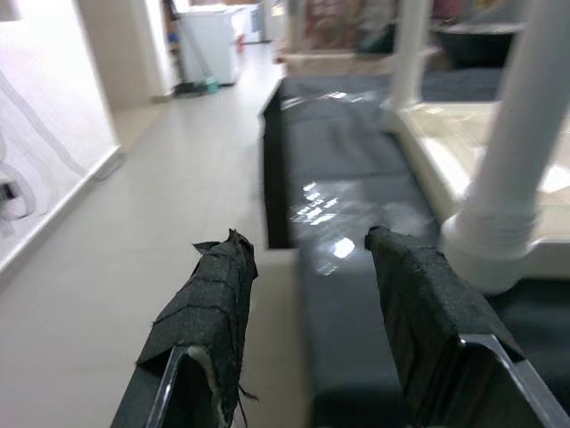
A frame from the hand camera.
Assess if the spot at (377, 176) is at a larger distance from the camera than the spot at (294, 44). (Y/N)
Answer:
N
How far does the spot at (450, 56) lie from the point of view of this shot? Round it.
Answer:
97cm
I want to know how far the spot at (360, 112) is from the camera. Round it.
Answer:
61cm
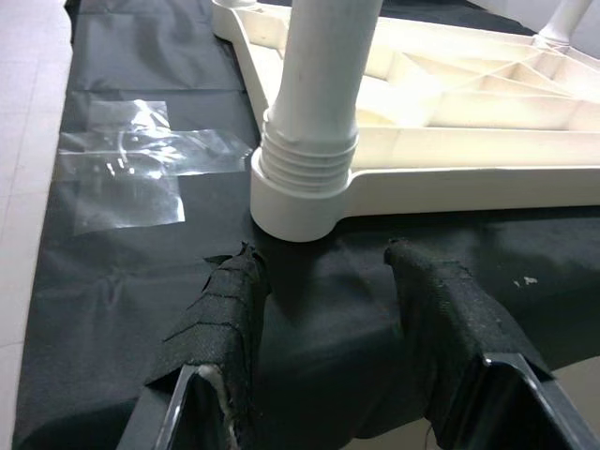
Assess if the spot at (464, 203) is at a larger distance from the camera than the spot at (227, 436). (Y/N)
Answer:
Y
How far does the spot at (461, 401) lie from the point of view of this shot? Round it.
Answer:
6cm
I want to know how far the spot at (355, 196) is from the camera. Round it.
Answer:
20cm
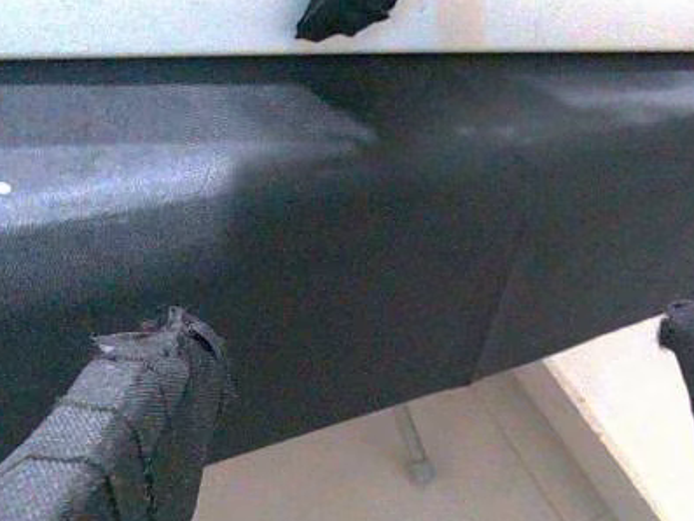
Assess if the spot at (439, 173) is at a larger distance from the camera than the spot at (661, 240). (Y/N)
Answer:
N
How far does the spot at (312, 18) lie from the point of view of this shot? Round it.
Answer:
22cm
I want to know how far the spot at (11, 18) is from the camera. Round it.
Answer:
20cm
